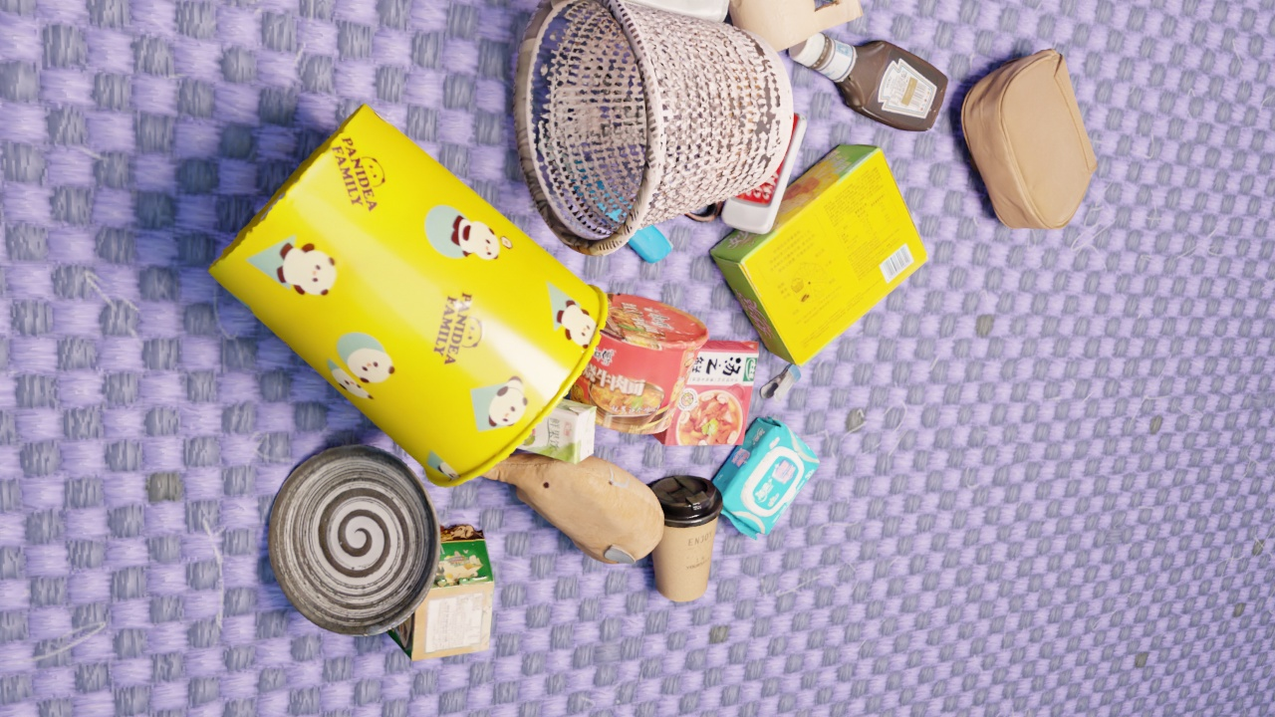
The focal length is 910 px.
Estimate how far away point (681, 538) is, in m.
0.996
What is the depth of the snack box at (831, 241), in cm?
102.4
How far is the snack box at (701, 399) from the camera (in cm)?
102.9
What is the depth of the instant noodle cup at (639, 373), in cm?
93.2
